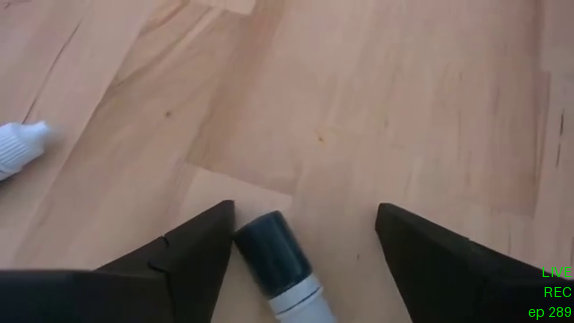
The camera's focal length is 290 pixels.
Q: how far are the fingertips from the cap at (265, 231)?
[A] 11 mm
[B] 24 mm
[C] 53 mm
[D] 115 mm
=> B
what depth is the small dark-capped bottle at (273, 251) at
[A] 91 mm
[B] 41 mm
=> A
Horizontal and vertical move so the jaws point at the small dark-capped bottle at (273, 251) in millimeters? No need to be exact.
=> 14 mm to the left, 2 mm down
